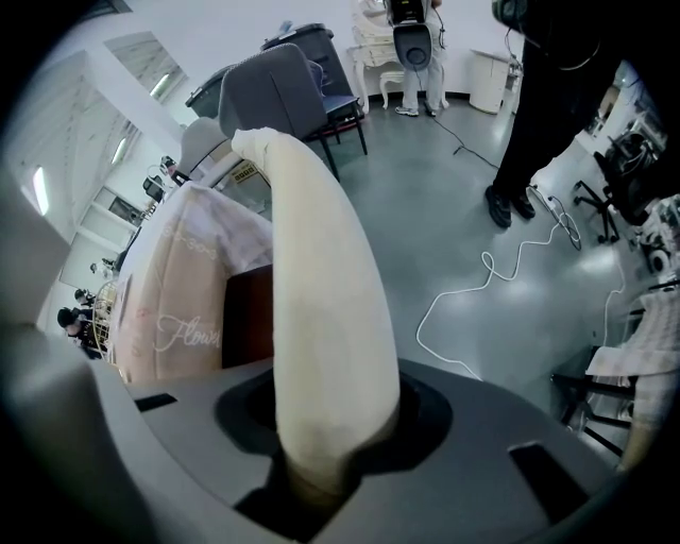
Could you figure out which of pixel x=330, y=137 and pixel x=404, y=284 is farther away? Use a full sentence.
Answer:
Of pixel x=330, y=137 and pixel x=404, y=284, the more distant from the viewpoint is pixel x=330, y=137.
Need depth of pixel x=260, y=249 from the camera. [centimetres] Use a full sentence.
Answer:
The distance between the lens and pixel x=260, y=249 is 43 cm.
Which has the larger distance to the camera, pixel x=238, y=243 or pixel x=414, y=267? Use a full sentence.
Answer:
Comparing how far pixel x=238, y=243 and pixel x=414, y=267 are from the camera, the farther is pixel x=414, y=267.
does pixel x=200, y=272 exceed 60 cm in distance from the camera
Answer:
no
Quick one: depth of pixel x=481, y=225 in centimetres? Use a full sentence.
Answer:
The estimated depth of pixel x=481, y=225 from the camera is 65 cm.
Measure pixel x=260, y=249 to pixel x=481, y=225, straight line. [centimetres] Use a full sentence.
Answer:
The distance of pixel x=260, y=249 from pixel x=481, y=225 is about 102 cm.
